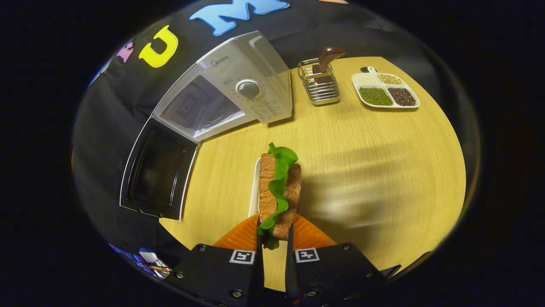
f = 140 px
<question>How far is the point at (x=273, y=233) from where the picture was taken?</question>
<answer>approximately 0.102 metres</answer>
<question>Along the viewing direction, how far away is the point at (x=274, y=88)?</question>
<answer>approximately 0.226 metres</answer>
<question>Between the point at (x=272, y=101) and the point at (x=202, y=143), which is further from where the shot was taken?</question>
<answer>the point at (x=202, y=143)</answer>
